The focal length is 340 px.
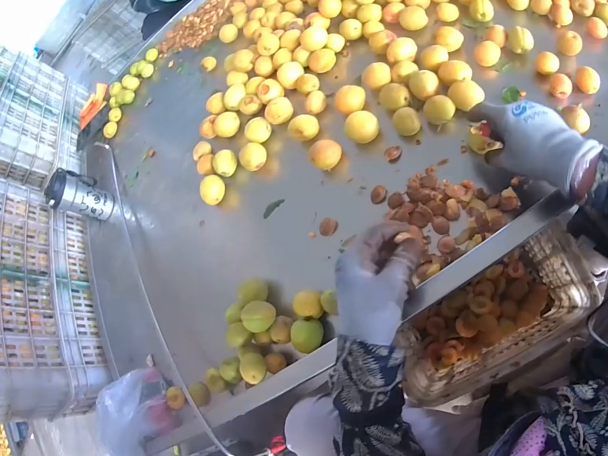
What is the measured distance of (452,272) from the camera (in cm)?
34.3

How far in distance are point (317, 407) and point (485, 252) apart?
265 mm

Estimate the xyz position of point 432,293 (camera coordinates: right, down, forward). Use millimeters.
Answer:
(142, 73, 353)

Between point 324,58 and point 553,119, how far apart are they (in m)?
0.390

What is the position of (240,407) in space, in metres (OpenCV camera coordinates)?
(-0.102, 0.250, 0.429)

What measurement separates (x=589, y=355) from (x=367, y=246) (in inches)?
12.28

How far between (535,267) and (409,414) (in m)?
0.492

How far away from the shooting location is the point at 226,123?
59.6cm

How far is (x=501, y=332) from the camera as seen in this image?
0.586 meters

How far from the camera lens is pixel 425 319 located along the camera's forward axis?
25.44 inches

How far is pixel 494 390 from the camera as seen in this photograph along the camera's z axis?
17.50 inches

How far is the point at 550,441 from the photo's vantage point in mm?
185

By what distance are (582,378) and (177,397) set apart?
0.628 meters

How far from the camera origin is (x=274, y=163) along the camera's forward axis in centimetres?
56.8

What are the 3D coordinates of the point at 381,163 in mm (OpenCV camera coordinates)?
(108, -93, 465)

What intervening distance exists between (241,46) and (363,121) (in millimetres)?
467

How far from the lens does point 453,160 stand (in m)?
0.444

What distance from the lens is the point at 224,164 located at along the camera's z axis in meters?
0.559
